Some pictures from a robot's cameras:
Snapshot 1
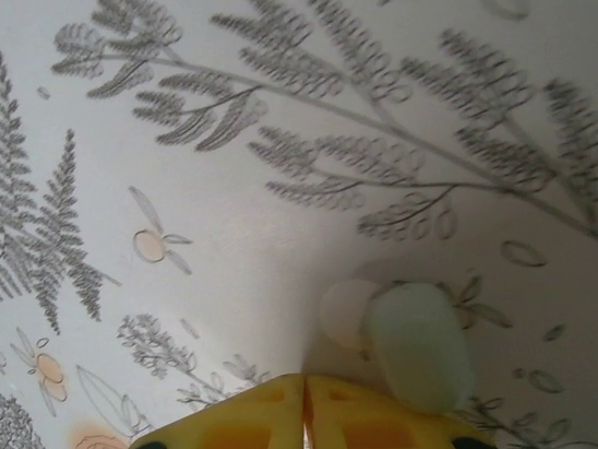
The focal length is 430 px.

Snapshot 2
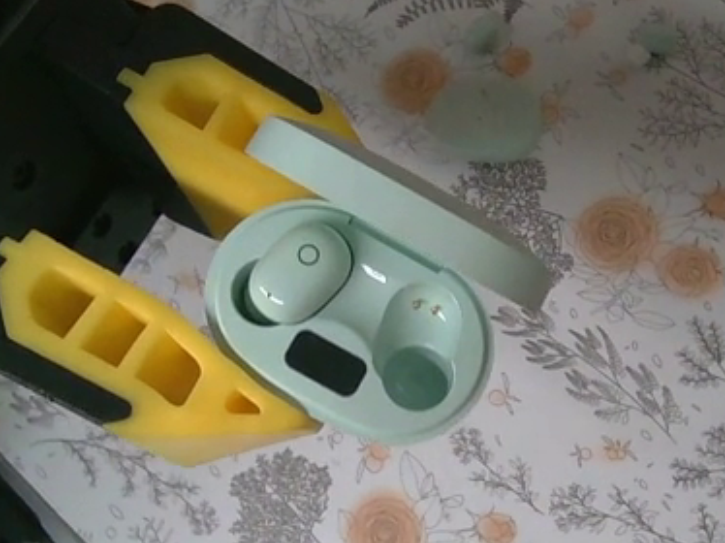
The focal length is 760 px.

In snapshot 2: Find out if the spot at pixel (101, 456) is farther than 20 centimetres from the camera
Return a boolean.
True

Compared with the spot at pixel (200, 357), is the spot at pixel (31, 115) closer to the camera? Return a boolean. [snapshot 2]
False

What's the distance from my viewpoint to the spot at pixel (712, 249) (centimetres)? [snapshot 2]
Approx. 36.5 centimetres.

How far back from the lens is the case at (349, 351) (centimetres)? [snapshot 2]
Approx. 14.8 centimetres.

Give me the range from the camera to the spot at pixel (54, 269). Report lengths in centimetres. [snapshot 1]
Approx. 11.4 centimetres.

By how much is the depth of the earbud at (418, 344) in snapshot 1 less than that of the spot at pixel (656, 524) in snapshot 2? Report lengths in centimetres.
26.4 centimetres.

